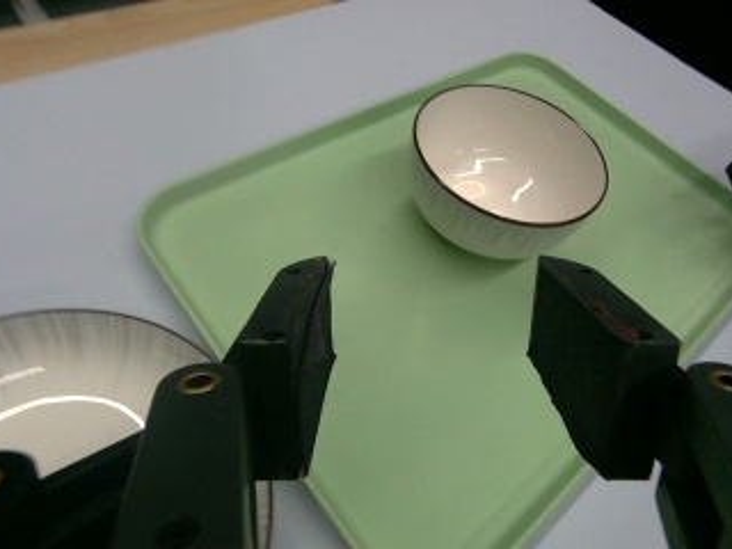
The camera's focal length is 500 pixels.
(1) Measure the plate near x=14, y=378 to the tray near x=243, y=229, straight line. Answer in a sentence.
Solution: My estimate is 0.133 m.
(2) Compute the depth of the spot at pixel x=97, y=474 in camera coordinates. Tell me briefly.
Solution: Estimated at 0.066 m.
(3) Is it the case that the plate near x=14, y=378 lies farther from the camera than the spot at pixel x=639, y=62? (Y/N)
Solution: N
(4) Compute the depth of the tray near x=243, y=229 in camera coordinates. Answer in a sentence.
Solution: It's 0.300 m away.
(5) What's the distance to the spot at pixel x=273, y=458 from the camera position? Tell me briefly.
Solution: Looks like 0.078 m.
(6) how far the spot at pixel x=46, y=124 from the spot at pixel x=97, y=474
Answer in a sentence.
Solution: That's roughly 0.336 m.
